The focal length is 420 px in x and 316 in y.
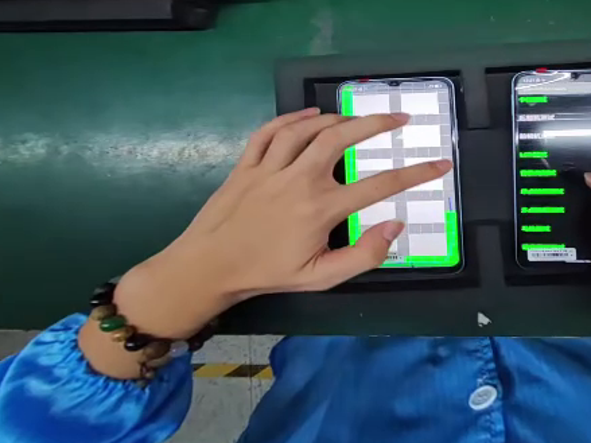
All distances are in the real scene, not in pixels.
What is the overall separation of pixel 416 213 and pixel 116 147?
0.24 meters

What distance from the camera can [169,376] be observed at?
0.33m

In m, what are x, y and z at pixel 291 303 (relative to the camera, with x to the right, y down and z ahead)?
(0.002, 0.069, 0.322)

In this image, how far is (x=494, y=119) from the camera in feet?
0.80

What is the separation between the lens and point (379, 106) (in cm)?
25.9

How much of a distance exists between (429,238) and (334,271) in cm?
7.0

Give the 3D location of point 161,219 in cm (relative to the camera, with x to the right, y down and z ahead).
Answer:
(-9.4, -0.7, 37.4)

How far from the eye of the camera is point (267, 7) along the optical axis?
289 mm

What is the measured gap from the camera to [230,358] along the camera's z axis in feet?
4.73

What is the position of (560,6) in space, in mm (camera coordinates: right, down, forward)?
(172, -190, 214)

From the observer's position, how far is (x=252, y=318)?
343 millimetres

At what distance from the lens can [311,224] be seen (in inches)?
9.55

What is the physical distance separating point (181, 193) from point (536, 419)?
30.5 centimetres

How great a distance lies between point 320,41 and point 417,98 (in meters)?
0.10

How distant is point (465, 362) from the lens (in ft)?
1.07

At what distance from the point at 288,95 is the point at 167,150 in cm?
12.2

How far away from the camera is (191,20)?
30.0 cm
